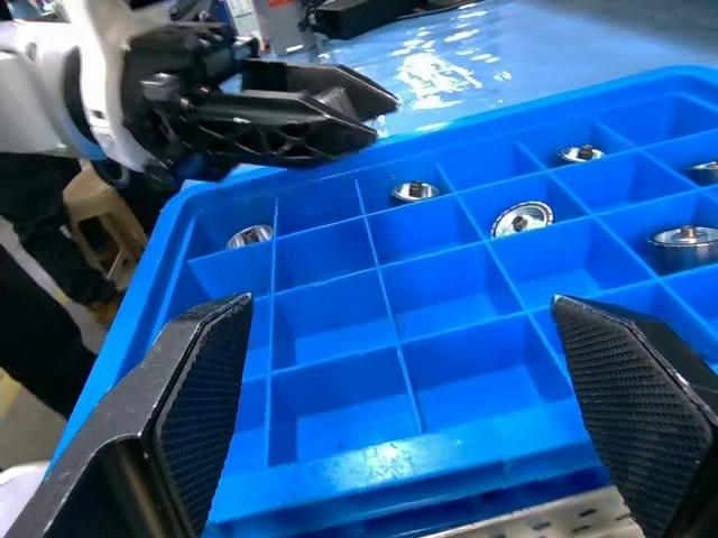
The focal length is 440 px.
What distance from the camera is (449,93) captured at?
1.588ft

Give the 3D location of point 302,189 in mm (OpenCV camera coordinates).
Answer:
(-30, -50, 281)

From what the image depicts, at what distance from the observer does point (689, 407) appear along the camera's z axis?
0.207 ft

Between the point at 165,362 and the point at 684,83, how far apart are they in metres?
0.323

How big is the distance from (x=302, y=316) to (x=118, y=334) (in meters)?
0.087

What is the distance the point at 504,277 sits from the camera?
204 millimetres

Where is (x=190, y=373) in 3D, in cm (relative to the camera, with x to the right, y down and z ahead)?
(-2.5, 1.7, 7.0)

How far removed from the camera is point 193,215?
28.3 cm

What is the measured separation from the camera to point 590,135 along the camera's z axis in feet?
0.901

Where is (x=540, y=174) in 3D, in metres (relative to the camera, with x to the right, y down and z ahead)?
(0.106, -0.053, 0.242)

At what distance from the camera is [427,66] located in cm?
57.0

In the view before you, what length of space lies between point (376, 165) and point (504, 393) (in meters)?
0.158

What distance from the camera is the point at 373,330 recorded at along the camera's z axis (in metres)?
0.228

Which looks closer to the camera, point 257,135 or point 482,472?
point 482,472

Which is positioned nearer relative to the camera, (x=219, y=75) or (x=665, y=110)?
(x=219, y=75)

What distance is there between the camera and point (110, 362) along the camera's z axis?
0.616ft

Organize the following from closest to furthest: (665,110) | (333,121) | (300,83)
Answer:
(333,121) → (300,83) → (665,110)

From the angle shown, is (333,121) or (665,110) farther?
(665,110)

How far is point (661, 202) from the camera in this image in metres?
0.205

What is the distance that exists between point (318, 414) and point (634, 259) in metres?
0.156

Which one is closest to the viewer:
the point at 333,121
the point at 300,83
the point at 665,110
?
the point at 333,121

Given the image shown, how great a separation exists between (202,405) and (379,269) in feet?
0.497
